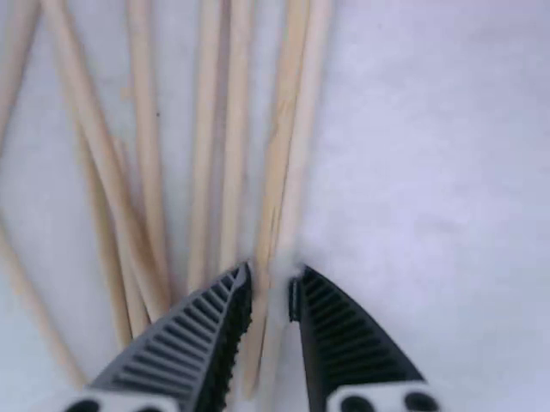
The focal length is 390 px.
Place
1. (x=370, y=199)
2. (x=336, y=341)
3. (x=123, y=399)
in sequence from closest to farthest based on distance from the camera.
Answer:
(x=123, y=399)
(x=336, y=341)
(x=370, y=199)

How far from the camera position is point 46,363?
17.0cm

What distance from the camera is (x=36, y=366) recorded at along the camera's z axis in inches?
6.75

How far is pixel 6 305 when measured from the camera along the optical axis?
162mm

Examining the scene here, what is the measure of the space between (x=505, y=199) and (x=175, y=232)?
112 mm

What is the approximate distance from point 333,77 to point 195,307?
7.8cm

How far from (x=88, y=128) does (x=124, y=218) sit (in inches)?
1.31

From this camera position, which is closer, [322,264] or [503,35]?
[503,35]

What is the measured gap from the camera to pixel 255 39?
12.1 centimetres

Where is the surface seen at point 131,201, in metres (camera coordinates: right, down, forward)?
(-0.053, -0.002, 0.142)

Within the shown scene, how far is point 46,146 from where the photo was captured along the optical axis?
0.137 metres

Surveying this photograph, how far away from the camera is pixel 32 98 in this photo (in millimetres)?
132

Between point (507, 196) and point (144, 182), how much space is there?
118mm

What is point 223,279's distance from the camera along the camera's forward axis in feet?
0.390

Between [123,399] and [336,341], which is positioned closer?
[123,399]

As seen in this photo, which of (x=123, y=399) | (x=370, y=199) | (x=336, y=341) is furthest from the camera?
(x=370, y=199)

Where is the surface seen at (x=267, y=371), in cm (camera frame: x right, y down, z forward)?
(-0.3, 5.9, 14.0)

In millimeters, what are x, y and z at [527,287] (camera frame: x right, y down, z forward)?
(82, 27, 128)

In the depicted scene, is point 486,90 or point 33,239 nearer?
point 486,90

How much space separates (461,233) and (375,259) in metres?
0.028

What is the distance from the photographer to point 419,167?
121 mm

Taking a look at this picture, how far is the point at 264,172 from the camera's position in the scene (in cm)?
13.1
